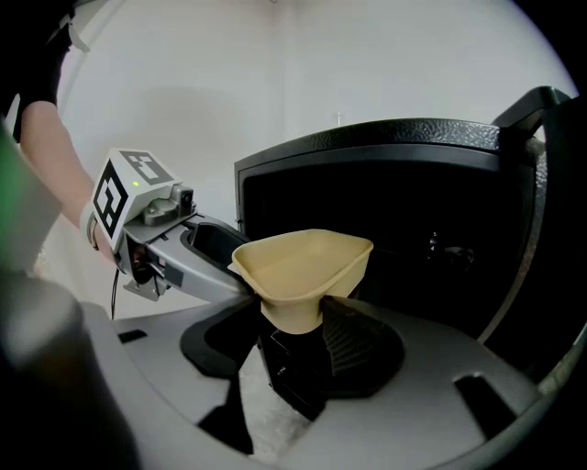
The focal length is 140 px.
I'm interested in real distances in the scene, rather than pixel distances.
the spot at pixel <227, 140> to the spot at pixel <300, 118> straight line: 0.334 meters
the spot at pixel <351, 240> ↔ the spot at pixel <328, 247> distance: 0.032 meters
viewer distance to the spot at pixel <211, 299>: 0.094 meters
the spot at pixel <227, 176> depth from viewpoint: 0.534 meters
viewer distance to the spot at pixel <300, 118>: 0.527 meters
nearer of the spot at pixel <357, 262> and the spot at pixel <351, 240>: the spot at pixel <357, 262>
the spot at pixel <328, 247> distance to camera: 0.180 meters
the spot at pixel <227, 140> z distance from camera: 0.497 meters
